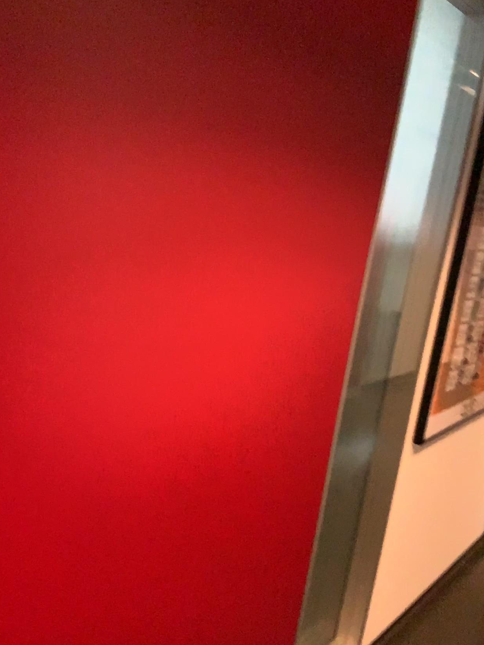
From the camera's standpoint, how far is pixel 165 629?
1260mm

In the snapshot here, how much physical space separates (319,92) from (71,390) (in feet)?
2.40

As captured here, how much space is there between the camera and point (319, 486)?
162cm

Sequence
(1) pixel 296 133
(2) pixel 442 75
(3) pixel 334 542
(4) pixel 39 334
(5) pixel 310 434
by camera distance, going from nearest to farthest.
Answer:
(4) pixel 39 334 → (1) pixel 296 133 → (5) pixel 310 434 → (2) pixel 442 75 → (3) pixel 334 542

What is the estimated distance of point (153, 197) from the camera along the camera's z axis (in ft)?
3.06

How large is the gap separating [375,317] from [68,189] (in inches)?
53.3

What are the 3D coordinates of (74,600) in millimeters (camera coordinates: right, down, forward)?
(-274, 454, 1035)

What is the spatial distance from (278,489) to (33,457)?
0.72 m

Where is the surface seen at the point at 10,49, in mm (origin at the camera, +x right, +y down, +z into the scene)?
(-268, -317, 703)

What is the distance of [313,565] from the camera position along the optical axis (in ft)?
7.12

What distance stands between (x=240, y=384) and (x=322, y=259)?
339mm

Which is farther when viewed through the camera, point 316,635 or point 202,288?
point 316,635

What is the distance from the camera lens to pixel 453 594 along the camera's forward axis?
2738 mm

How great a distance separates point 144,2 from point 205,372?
2.03 ft

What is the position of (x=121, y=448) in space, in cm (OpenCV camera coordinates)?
(-20, 21, 103)

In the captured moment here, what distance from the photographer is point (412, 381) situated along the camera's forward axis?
6.45ft

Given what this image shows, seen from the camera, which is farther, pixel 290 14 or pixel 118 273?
pixel 290 14

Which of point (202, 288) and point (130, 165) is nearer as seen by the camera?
point (130, 165)

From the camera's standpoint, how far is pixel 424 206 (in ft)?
6.05

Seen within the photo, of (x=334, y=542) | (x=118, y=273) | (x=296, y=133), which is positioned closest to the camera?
(x=118, y=273)

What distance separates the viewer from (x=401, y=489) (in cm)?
215

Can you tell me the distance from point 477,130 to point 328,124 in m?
0.78

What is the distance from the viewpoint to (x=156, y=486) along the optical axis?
1125mm
